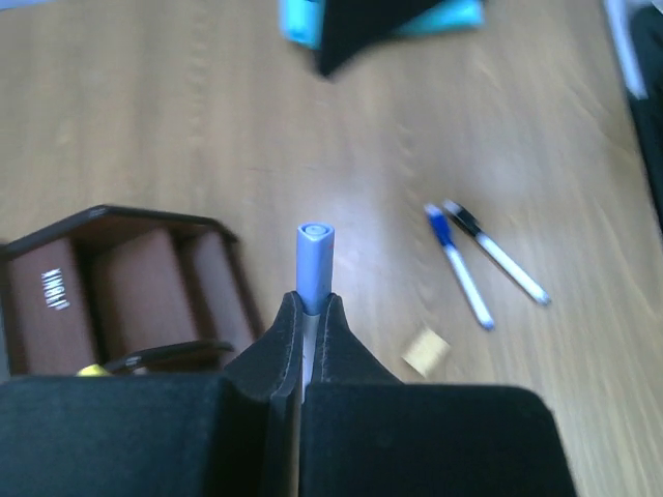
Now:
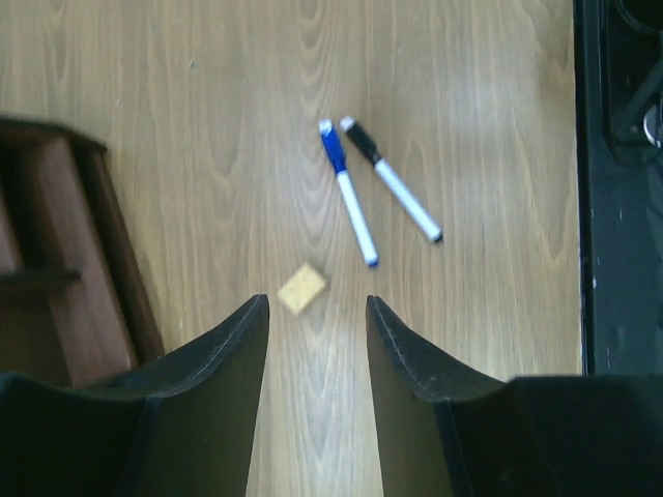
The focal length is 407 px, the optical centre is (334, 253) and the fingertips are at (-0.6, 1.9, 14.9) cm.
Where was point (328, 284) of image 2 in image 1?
[449, 346]
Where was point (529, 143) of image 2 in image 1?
[611, 215]
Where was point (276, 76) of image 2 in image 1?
[383, 173]
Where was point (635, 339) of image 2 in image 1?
out of view
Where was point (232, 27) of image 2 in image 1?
[343, 138]
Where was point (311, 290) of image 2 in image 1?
[435, 353]
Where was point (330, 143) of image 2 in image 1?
[438, 224]
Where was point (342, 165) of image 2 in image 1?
[449, 241]
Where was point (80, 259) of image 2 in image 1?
[232, 333]
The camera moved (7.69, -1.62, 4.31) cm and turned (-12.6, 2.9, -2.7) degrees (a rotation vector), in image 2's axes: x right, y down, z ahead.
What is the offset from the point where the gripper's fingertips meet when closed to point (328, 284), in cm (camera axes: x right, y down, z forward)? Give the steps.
Same point in image 1: (449, 346)
Lens distortion: small
Corrected for the turn = (449, 346) rotated by (12.6, -2.9, 2.7) degrees = (422, 259)
Shift in x = 422 - 328 = 94 px
Pixels from centre = 422 - 334 = 88 px
Depth = (focal length * move right - pixels from centre * move ahead) / shift = (407 * 7.69 - 88 * 4.31) / 94 = (3129.83 - 379.28) / 94 = 2750.55 / 94 = 29.3 cm
Right of the camera = (x - centre x) * depth / focal length = (328 - 334) * 29.3 / 407 = -0.4 cm
Down from the camera = (y - centre y) * depth / focal length = (284 - 253) * 29.3 / 407 = 2.2 cm
From the fingertips = (right, down, depth) - fingertips = (-0.4, 2.2, 29.3) - (-0.6, 1.9, 14.9) = (0.2, 0.3, 14.4) cm
Between the fingers? no
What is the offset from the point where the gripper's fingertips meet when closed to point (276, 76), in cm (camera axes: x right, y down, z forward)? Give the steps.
Same point in image 1: (383, 173)
Lens distortion: small
Corrected for the turn = (383, 173) rotated by (12.6, -2.9, 2.7) degrees = (371, 77)
Shift in x = 371 - 276 = 95 px
Pixels from centre = 371 - 334 = 37 px
Depth = (focal length * move right - pixels from centre * move ahead) / shift = (407 * 7.69 - 37 * 4.31) / 95 = (3129.83 - 159.47) / 95 = 2970.36 / 95 = 31.3 cm
Right of the camera ~ -4.5 cm
Down from the camera ~ -13.8 cm
From the fingertips = (right, down, depth) - fingertips = (-4.5, -13.8, 31.3) - (-0.6, 1.9, 14.9) = (-3.9, -15.7, 16.4) cm
Between the fingers? no
